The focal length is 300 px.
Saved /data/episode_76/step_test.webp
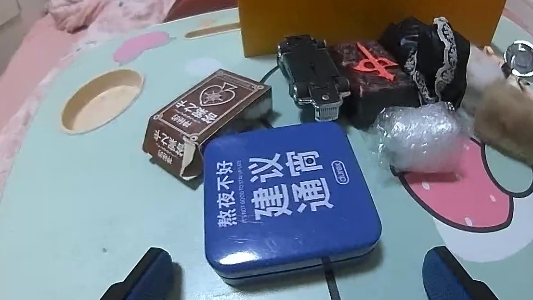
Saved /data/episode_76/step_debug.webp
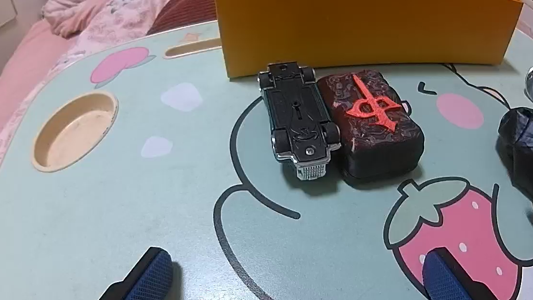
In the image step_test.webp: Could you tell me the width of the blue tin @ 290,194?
6.3 centimeters.
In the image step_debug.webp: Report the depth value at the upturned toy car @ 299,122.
12.9 centimeters.
